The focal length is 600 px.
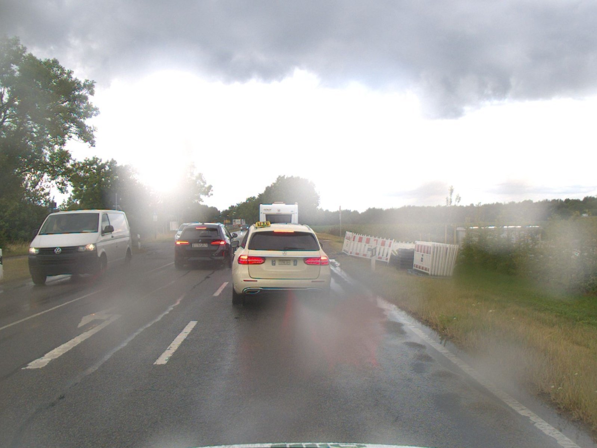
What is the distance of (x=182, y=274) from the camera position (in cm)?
1814

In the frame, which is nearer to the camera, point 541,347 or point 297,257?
point 541,347

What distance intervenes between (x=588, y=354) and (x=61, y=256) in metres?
13.4

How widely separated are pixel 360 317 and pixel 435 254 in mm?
10954

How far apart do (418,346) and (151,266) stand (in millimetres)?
15879

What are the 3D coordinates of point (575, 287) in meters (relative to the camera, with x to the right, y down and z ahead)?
(6.86, 1.49, 15.09)

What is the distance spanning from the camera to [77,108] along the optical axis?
113 ft

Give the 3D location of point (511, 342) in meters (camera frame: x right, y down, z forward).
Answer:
(2.47, 1.32, 7.06)

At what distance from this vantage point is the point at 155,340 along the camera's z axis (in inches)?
306

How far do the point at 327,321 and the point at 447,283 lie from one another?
8.08m

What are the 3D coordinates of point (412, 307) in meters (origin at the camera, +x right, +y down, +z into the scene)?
(1.99, 1.40, 10.58)

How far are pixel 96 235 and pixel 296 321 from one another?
8.75 m

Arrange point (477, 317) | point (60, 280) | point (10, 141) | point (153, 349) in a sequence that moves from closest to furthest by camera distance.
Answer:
point (153, 349), point (477, 317), point (60, 280), point (10, 141)

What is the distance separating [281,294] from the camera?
407 inches

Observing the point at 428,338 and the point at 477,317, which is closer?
the point at 428,338

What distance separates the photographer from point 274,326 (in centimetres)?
982

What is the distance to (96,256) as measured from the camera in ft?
54.2

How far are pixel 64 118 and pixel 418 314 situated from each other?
28.8 meters

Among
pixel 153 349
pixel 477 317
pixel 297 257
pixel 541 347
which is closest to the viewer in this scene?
pixel 541 347

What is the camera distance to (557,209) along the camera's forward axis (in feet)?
55.0

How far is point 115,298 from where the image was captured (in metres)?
12.4

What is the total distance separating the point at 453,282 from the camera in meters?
18.3

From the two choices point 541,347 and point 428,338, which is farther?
point 428,338
